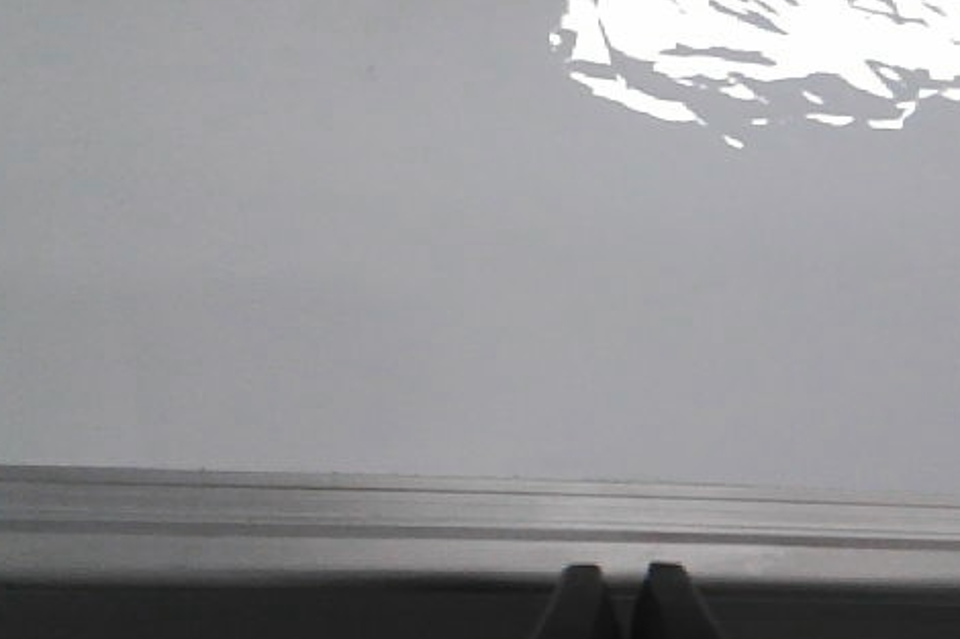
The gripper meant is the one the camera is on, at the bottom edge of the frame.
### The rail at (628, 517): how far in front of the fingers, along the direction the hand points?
2.5 in.

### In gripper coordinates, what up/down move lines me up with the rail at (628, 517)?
0.8 in down.

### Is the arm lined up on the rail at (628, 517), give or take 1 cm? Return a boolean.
False

